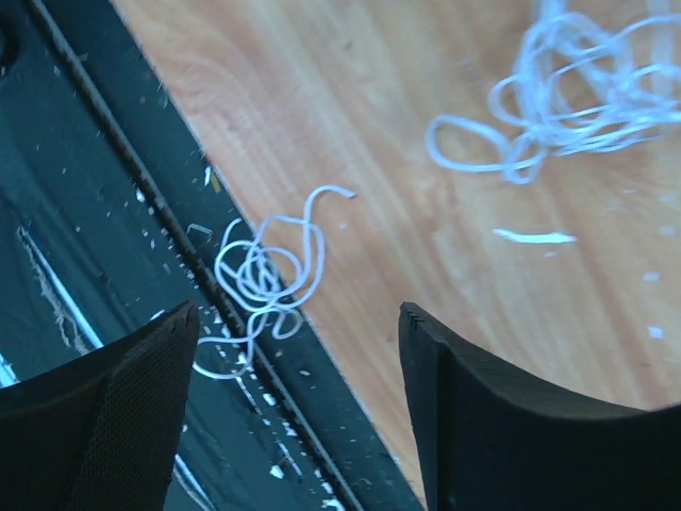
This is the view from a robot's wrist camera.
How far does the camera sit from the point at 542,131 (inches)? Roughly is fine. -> 8 in
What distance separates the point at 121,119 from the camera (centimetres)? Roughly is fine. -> 23 cm
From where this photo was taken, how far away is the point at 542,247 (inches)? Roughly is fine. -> 8 in
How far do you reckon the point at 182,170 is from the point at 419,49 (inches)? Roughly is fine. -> 5 in
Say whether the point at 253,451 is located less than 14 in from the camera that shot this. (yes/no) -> yes
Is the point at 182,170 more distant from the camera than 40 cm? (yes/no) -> no
